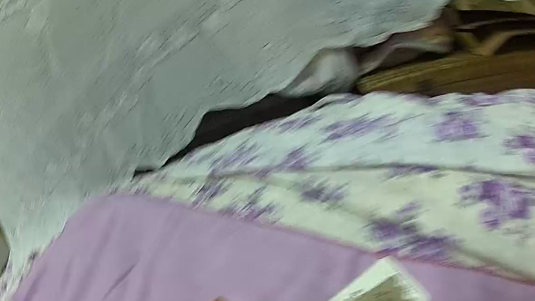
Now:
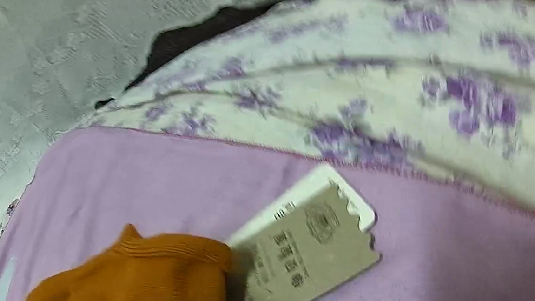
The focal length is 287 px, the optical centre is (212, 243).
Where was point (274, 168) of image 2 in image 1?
[340, 258]
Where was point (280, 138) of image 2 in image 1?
[345, 233]
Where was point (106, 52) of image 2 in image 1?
[155, 121]
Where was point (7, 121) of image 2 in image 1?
[42, 169]
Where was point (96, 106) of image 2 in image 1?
[136, 173]
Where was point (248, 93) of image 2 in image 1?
[311, 188]
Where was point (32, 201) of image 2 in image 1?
[63, 255]
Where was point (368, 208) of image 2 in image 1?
[422, 294]
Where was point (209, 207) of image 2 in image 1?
[280, 290]
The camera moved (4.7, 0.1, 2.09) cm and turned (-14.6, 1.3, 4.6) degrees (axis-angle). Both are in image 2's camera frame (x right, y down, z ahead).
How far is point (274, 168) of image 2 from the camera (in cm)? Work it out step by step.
Same point in image 1: (340, 258)
Lens distortion: too large to triangulate
Depth ≈ 16.1 cm
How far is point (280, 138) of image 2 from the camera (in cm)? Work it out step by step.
Same point in image 1: (345, 233)
Lens distortion: too large to triangulate
Depth ≈ 16.4 cm
